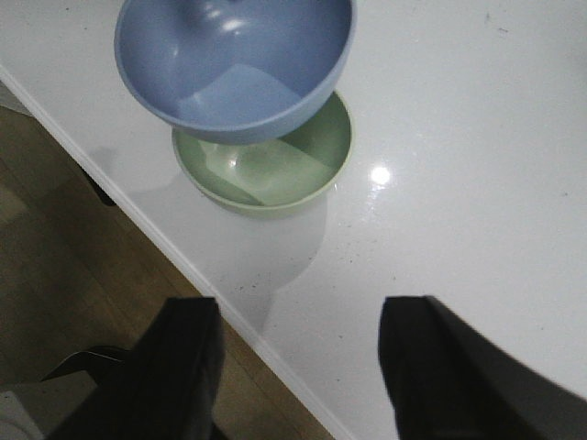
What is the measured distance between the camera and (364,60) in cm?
44.9

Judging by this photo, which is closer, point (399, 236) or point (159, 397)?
point (159, 397)

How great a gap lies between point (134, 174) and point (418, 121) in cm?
25.7

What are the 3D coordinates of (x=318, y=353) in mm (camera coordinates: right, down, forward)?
(20, 102, 320)

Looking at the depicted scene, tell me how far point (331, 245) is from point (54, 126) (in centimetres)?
26.5

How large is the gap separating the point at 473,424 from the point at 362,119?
1.191ft

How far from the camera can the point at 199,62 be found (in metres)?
0.320

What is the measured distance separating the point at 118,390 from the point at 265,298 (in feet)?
0.859

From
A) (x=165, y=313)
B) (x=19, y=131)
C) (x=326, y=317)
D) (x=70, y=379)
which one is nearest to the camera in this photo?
(x=165, y=313)

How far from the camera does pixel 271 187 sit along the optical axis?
1.195 feet

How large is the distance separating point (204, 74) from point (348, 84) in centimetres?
16.3

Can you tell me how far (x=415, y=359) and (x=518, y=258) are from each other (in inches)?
12.31

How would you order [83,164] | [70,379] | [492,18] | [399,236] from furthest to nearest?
[70,379], [492,18], [83,164], [399,236]

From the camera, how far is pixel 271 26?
0.324 meters

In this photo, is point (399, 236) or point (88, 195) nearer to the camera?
point (399, 236)

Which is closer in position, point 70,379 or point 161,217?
point 161,217

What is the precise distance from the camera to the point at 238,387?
3.435 ft

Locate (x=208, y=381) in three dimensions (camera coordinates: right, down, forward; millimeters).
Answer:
(-17, 36, 95)

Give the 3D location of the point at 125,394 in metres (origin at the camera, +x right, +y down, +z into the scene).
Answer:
(-0.028, 0.031, 0.076)

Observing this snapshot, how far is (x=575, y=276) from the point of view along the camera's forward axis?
353 mm

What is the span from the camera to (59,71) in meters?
0.427

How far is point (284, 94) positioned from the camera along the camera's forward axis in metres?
0.322

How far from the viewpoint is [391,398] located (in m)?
0.102
